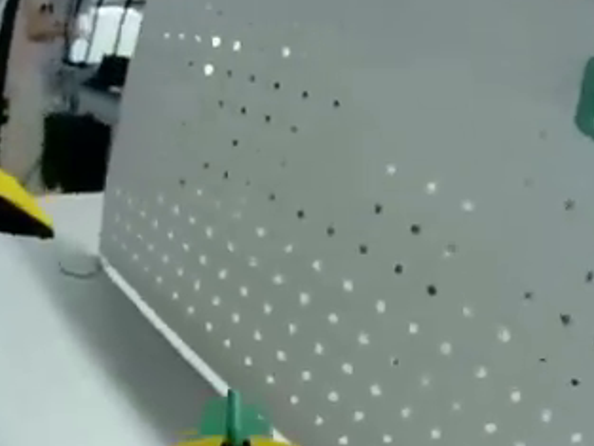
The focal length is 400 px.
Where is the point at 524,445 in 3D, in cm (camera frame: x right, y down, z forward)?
(14.2, 12.6, 18.4)

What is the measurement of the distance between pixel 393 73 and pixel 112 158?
1.099 feet

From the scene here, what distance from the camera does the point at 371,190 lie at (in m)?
0.243

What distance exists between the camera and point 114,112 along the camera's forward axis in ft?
7.822

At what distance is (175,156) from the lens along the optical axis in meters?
0.352

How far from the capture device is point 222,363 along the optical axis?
33.2 cm

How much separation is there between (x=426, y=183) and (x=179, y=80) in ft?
0.792

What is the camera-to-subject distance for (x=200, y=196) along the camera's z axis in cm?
33.5

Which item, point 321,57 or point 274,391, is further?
point 274,391

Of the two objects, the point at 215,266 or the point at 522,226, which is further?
the point at 215,266

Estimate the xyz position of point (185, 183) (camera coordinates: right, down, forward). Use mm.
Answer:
(-98, -36, 346)

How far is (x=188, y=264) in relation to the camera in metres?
0.351

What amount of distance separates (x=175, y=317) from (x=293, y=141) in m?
0.209

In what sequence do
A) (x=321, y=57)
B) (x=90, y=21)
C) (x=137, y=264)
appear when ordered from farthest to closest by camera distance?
(x=90, y=21) > (x=137, y=264) > (x=321, y=57)

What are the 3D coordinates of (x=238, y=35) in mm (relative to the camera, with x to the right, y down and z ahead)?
(-42, -152, 296)

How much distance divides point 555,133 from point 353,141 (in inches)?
4.85

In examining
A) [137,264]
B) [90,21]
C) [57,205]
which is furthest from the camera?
[90,21]

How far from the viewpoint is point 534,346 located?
186 millimetres

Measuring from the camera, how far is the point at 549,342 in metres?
0.180

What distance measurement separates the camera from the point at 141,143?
0.386 m

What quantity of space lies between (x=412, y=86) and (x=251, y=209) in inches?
5.87

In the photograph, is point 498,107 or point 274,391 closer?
point 498,107

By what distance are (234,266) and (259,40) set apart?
0.587 ft
